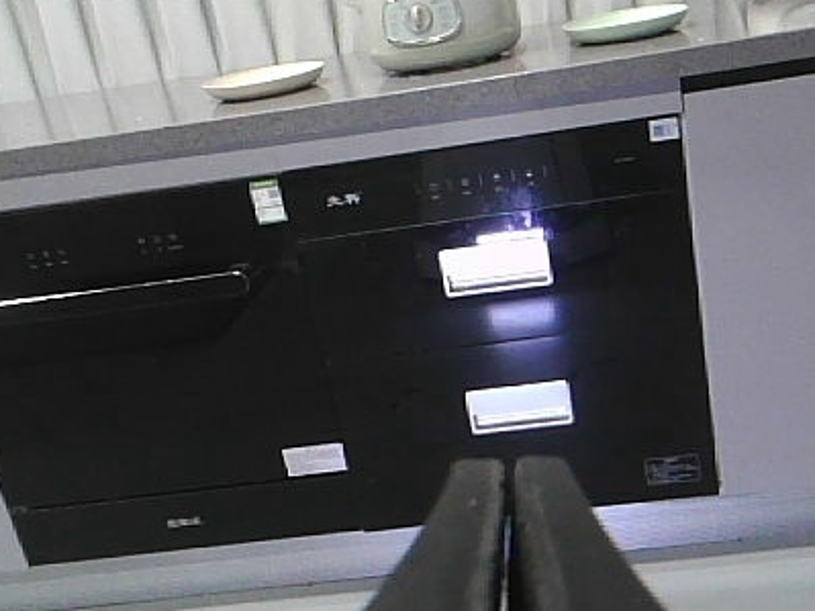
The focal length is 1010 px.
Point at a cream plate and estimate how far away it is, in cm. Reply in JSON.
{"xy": [640, 21], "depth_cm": 148.9}
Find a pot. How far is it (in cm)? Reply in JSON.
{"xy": [440, 21], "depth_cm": 147.8}
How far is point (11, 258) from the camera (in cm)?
154.5
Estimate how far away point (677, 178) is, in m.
1.444
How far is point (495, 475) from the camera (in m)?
0.112
